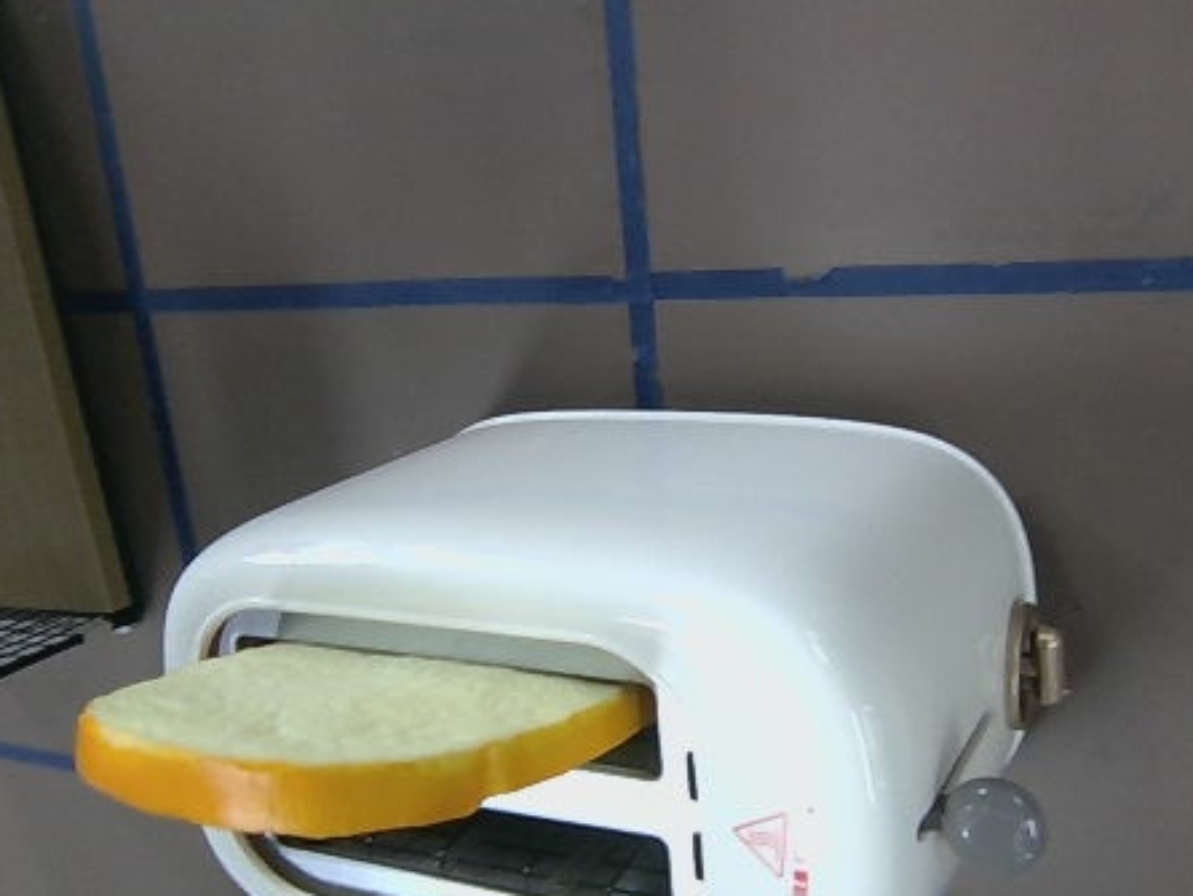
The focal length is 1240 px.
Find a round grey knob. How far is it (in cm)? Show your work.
Position in the image: (991, 819)
Edge pixels: (940, 826), (1044, 826)
Size in the image = 1044 - 940 = 104 px
True size ~ 2.4 cm
Distance from the camera = focal length * true size / size in the image = 1240 * 2.4 / 104 = 28.6 cm
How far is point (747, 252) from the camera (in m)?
0.424
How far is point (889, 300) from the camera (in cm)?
40.9
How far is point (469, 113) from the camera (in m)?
0.450
